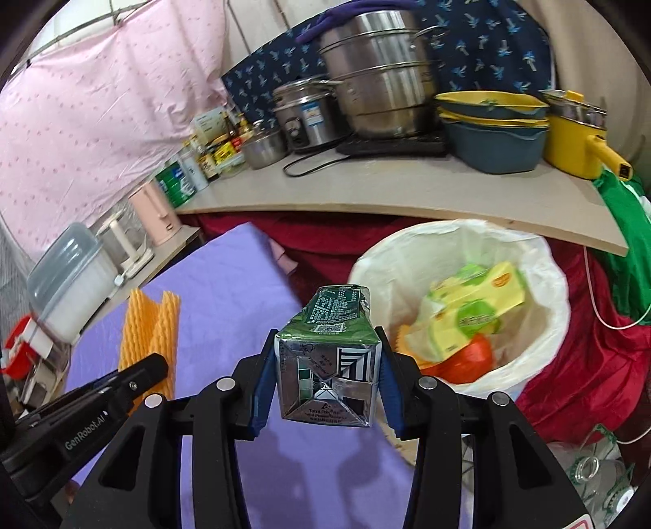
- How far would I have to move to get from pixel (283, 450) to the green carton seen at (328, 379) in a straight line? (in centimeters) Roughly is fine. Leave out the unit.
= 16
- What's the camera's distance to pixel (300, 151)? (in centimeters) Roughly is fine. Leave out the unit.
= 78
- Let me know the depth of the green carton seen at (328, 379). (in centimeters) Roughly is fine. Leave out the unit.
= 10
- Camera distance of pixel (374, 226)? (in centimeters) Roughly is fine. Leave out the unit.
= 50
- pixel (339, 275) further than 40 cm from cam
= yes
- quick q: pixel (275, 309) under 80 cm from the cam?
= yes
